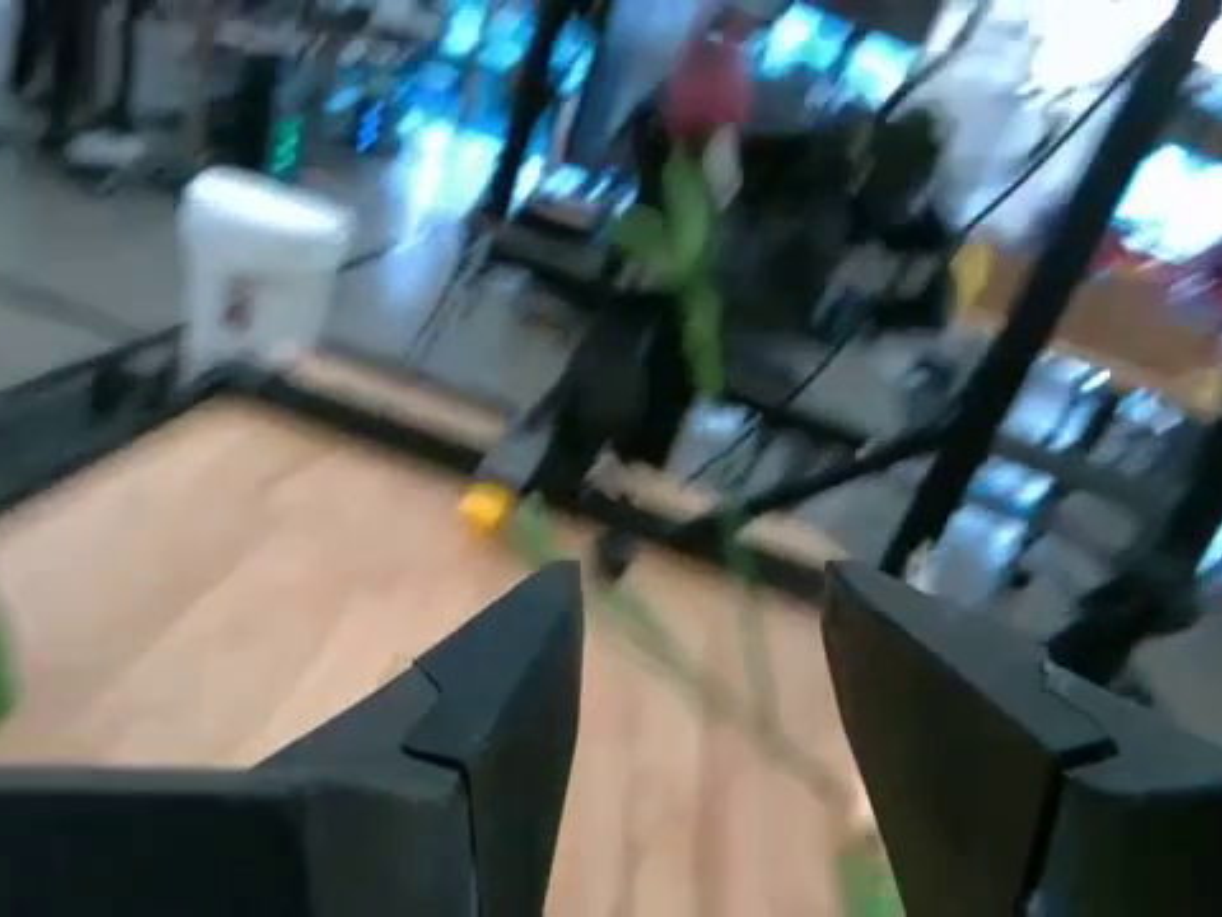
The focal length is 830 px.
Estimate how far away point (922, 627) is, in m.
0.082
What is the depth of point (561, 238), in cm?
138.8
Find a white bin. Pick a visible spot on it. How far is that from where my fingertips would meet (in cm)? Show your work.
Where the fingertips would meet: pixel (704, 611), depth ≈ 11.0 cm
White bin: pixel (268, 233), depth ≈ 243.6 cm
Ahead = object depth - fingertip depth = 243.6 - 11.0 = 232.6 cm
Right of the fingertips ≈ -107.7 cm
Down from the fingertips ≈ -71.4 cm
Distance = √(ahead² + right² + down²) = √(232.6² + (-107.7)² + (-71.4)²) = 266.1 cm
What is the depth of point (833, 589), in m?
0.101
